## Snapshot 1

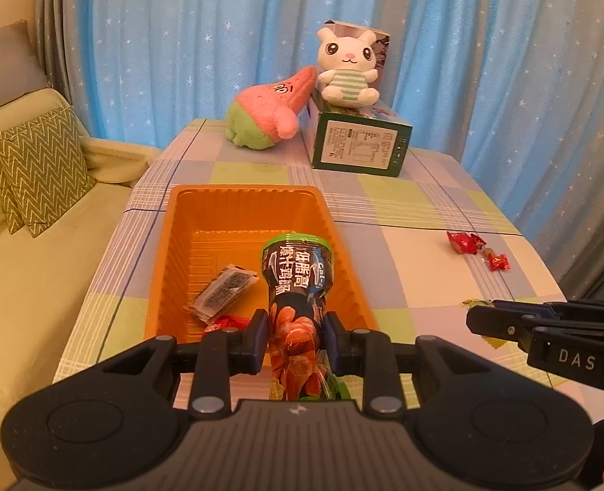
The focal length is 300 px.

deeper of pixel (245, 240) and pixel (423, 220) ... pixel (423, 220)
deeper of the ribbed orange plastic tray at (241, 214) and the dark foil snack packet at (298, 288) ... ribbed orange plastic tray
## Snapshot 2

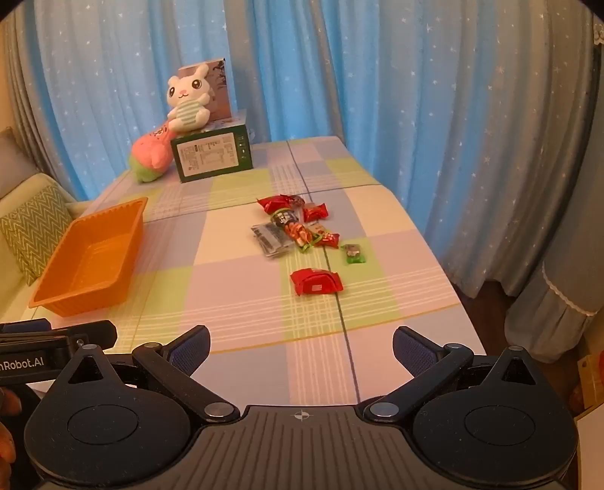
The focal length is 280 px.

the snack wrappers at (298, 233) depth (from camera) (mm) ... 463
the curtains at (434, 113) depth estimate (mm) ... 819
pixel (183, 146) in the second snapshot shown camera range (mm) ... 645
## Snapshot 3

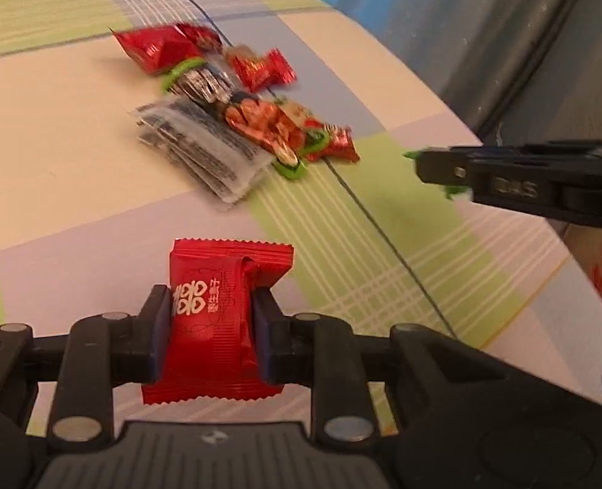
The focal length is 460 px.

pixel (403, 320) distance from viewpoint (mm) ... 263
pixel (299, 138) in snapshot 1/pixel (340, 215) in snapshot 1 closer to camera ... pixel (340, 215) in snapshot 1
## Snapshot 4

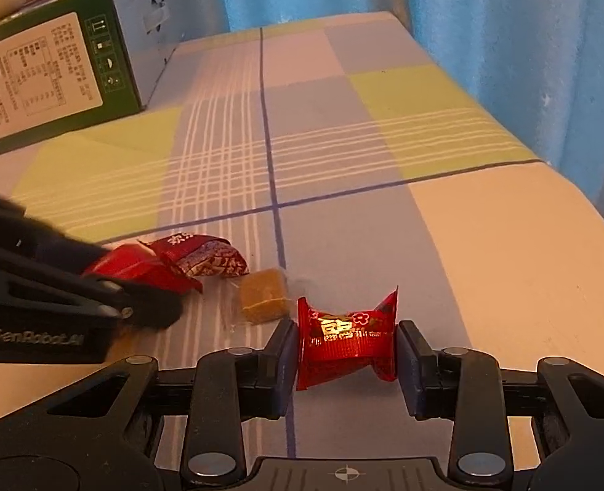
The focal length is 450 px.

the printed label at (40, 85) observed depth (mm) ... 365
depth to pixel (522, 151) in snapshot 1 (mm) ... 790
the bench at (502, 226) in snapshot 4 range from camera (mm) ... 222
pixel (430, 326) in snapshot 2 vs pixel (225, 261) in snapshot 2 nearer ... pixel (430, 326) in snapshot 2
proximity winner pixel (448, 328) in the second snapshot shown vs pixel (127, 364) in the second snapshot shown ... pixel (127, 364) in the second snapshot shown
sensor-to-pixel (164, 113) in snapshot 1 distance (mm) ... 1035
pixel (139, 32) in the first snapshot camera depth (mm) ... 810
